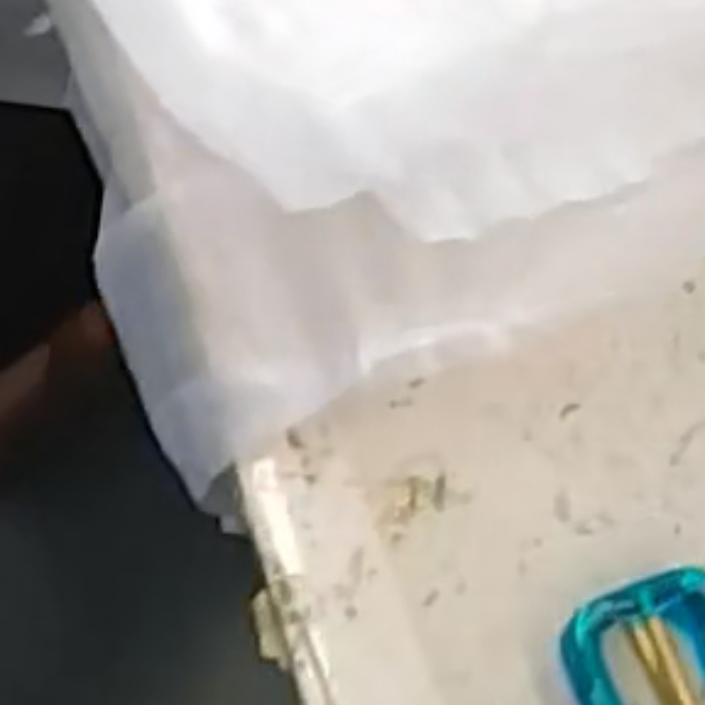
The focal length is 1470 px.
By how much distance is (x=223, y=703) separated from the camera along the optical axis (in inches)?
40.24

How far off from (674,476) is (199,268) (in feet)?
0.333

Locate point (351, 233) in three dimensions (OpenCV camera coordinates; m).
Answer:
(0.000, -0.023, 0.290)

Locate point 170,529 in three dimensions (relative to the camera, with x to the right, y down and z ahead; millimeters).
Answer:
(-123, 119, 1027)

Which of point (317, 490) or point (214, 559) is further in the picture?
point (214, 559)

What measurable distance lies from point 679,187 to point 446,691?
0.343ft

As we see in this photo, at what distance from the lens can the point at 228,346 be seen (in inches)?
11.36

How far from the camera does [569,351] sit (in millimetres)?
293

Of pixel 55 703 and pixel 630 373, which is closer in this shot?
pixel 630 373

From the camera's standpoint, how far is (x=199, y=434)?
294 millimetres

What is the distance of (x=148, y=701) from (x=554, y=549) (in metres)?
0.785

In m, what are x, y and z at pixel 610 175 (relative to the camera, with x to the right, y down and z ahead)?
(0.050, -0.034, 0.280)

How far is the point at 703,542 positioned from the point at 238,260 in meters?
0.105

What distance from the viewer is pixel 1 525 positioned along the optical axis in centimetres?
102.3

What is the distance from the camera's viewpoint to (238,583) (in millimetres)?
1037

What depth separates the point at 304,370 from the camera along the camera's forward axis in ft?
0.929

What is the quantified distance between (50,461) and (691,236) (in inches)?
31.08

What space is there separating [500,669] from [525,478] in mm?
36

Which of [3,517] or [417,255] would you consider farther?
[3,517]

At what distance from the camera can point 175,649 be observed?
1.026 metres

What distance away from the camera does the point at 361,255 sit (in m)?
0.289
